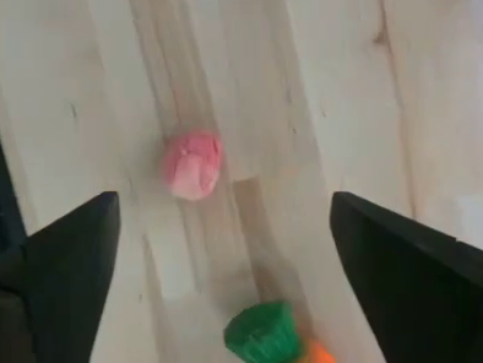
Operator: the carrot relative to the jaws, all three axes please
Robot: Right by 0.6 inches, down by 2.9 inches and forward by 1.2 inches.
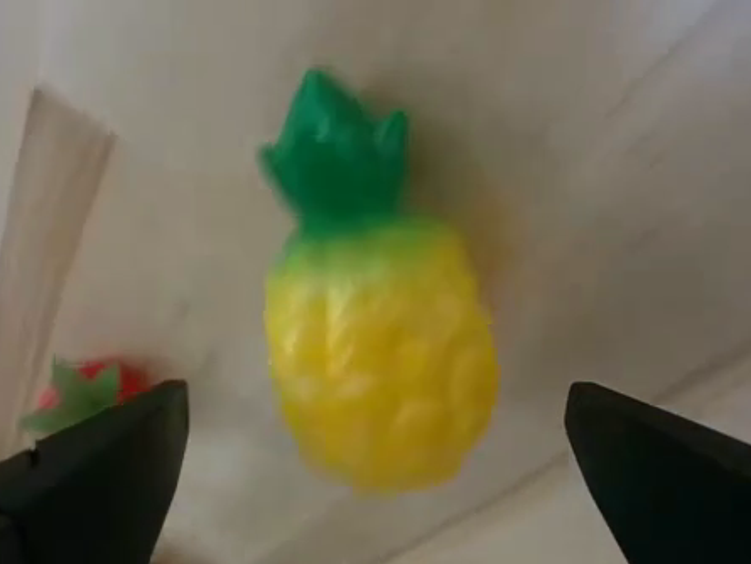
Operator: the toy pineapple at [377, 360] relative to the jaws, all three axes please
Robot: Left by 0.1 inches, up by 0.5 inches and back by 0.2 inches.
